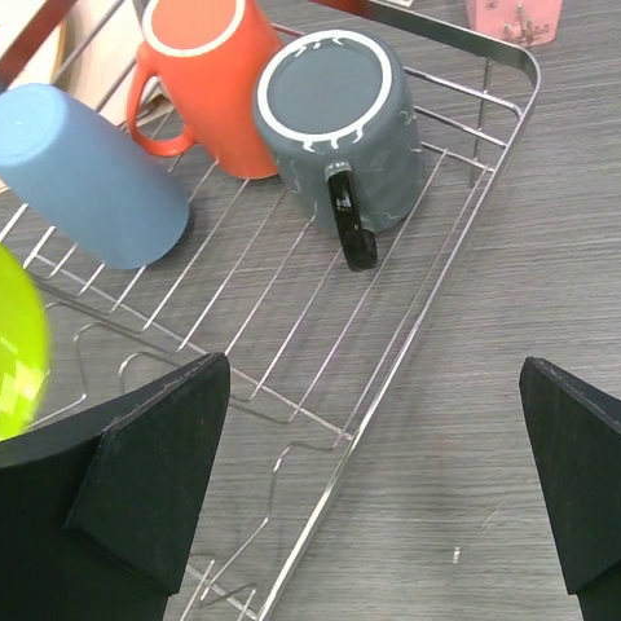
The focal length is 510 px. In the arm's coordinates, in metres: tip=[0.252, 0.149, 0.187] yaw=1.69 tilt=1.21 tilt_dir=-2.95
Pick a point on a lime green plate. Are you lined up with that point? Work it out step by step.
Lime green plate: pixel (8, 333)
Going straight down, the gripper lands at: (430, 428)
Offset right in the image ≈ -0.143 m
Offset up in the image ≈ 0.021 m
Image right, in the arm's axes = (cos(yaw), sin(yaw)) = (cos(1.69), sin(1.69)) = (-0.119, 0.993)
Image up, in the arm's axes = (-sin(yaw), cos(yaw)) = (-0.993, -0.119)
Move = offset right × image right + offset up × image up = -0.143 × (-0.119, 0.993) + 0.021 × (-0.993, -0.119) = (-0.004, -0.144) m
Goal = tip + move = (0.252, 0.149) + (-0.004, -0.144) = (0.248, 0.005) m
Distance to move = √((-0.004)² + (-0.144)²) = 0.144 m
Lined up (within 0.02 m)? 0.144 ≥ 0.02, so no
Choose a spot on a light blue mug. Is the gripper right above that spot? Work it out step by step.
Light blue mug: pixel (79, 171)
Going straight down, the gripper lands at: (430, 428)
Offset right in the image ≈ -0.170 m
Offset up in the image ≈ 0.122 m
Image right, in the arm's axes = (cos(yaw), sin(yaw)) = (cos(1.69), sin(1.69)) = (-0.119, 0.993)
Image up, in the arm's axes = (-sin(yaw), cos(yaw)) = (-0.993, -0.119)
Move = offset right × image right + offset up × image up = -0.170 × (-0.119, 0.993) + 0.122 × (-0.993, -0.119) = (-0.101, -0.183) m
Goal = tip + move = (0.252, 0.149) + (-0.101, -0.183) = (0.151, -0.034) m
Distance to move = √((-0.101)² + (-0.183)²) = 0.209 m
Lined up (within 0.02 m)? 0.209 ≥ 0.02, so no
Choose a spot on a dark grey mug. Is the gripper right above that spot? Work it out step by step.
Dark grey mug: pixel (333, 110)
Going straight down, the gripper lands at: (430, 428)
Offset right in the image ≈ -0.034 m
Offset up in the image ≈ 0.145 m
Image right, in the arm's axes = (cos(yaw), sin(yaw)) = (cos(1.69), sin(1.69)) = (-0.119, 0.993)
Image up, in the arm's axes = (-sin(yaw), cos(yaw)) = (-0.993, -0.119)
Move = offset right × image right + offset up × image up = -0.034 × (-0.119, 0.993) + 0.145 × (-0.993, -0.119) = (-0.140, -0.051) m
Goal = tip + move = (0.252, 0.149) + (-0.140, -0.051) = (0.112, 0.098) m
Distance to move = √((-0.140)² + (-0.051)²) = 0.149 m
Lined up (within 0.02 m)? 0.149 ≥ 0.02, so no
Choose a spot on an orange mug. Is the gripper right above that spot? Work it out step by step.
Orange mug: pixel (206, 51)
Going straight down, the gripper lands at: (430, 428)
Offset right in the image ≈ -0.099 m
Offset up in the image ≈ 0.178 m
Image right, in the arm's axes = (cos(yaw), sin(yaw)) = (cos(1.69), sin(1.69)) = (-0.119, 0.993)
Image up, in the arm's axes = (-sin(yaw), cos(yaw)) = (-0.993, -0.119)
Move = offset right × image right + offset up × image up = -0.099 × (-0.119, 0.993) + 0.178 × (-0.993, -0.119) = (-0.165, -0.119) m
Goal = tip + move = (0.252, 0.149) + (-0.165, -0.119) = (0.087, 0.030) m
Distance to move = √((-0.165)² + (-0.119)²) = 0.203 m
Lined up (within 0.02 m)? 0.203 ≥ 0.02, so no
